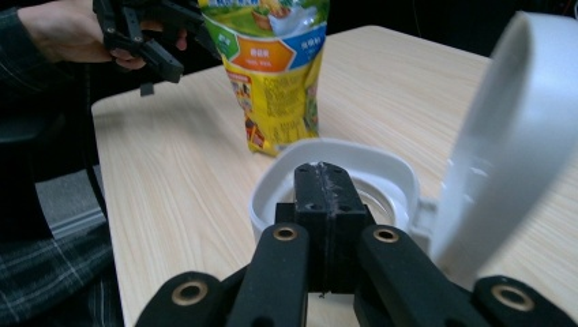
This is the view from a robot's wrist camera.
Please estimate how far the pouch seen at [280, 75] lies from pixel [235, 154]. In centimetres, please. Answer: 11.7
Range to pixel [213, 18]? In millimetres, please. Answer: 257
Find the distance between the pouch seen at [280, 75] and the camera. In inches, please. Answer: 10.3
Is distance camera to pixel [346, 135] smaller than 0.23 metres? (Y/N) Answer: N.
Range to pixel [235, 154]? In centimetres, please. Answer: 34.0
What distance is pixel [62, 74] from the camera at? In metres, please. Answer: 0.370
